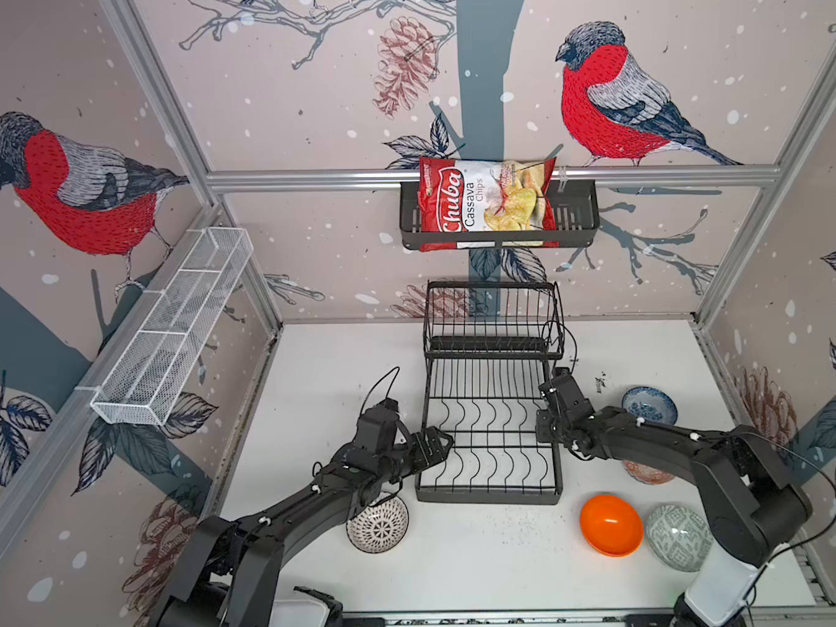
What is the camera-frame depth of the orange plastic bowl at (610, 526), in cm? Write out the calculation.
Opposite edges: (583, 540), (637, 513)
Actual span ≈ 11.7 cm
Span in pixels = sqrt((637 - 583)^2 + (540 - 513)^2) = 60 px
Focal length ≈ 450 px
Depth = focal length * actual span / span in pixels = 450 * 11.7 / 60 = 87.8 cm
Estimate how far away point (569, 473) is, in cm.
94.7
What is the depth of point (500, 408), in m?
1.036
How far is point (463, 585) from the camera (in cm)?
80.7
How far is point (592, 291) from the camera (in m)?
1.231
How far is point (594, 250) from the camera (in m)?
1.148
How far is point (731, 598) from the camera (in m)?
0.578
